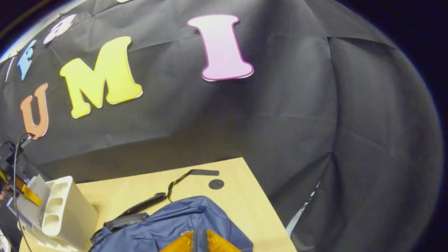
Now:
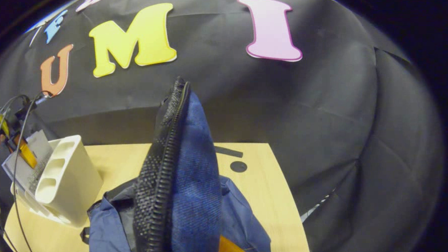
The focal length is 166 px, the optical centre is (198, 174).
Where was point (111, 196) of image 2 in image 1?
[110, 225]
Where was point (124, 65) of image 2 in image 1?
[98, 105]
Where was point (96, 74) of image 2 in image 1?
[74, 115]
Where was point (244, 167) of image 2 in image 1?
[221, 184]
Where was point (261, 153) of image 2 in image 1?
[236, 168]
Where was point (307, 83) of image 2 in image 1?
[265, 94]
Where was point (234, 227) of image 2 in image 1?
hidden
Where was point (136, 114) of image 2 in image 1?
[117, 150]
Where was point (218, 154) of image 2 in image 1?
[196, 177]
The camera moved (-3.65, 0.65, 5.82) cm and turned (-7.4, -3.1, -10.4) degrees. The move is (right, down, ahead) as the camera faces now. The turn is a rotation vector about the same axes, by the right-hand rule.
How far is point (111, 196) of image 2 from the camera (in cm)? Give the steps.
In image 1: (110, 225)
Lens distortion: too large to triangulate
Estimated depth ≈ 38.5 cm
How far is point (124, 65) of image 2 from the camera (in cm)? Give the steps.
In image 1: (98, 105)
Lens distortion: too large to triangulate
Estimated depth ≈ 43.3 cm
